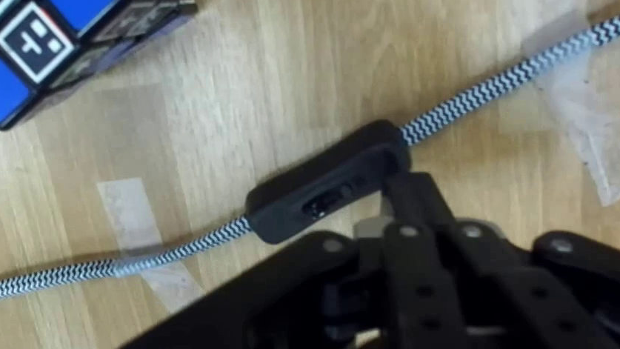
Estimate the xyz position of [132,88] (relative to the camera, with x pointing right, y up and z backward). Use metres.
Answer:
(-0.061, 0.030, -0.187)

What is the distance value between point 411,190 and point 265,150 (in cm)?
5.7

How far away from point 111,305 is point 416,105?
144 mm

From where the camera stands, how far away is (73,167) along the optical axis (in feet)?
0.66

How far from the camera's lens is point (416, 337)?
0.284ft

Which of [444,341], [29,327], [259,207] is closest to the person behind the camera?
[444,341]

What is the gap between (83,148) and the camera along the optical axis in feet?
0.65

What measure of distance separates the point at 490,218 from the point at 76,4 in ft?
0.47

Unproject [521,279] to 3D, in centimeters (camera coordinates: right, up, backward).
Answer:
(4.0, -2.0, -10.3)

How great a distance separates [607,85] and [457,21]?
0.164ft

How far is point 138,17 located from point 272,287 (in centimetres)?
8.0

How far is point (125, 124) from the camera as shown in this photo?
19.2cm

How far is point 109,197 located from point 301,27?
0.10 meters

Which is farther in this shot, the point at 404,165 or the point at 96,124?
the point at 96,124

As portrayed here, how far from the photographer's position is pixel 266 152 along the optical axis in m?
0.19

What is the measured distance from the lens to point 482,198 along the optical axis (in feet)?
0.60

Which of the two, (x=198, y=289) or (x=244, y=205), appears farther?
(x=198, y=289)

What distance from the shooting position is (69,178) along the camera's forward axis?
0.668ft

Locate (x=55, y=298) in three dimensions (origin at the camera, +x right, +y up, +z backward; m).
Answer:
(-0.104, -0.050, -0.225)

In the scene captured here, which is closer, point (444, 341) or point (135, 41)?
point (444, 341)

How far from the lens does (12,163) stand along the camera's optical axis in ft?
0.67

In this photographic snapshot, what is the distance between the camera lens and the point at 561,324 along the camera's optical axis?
0.09m

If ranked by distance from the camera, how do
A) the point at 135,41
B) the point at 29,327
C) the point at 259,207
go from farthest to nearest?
the point at 29,327
the point at 259,207
the point at 135,41
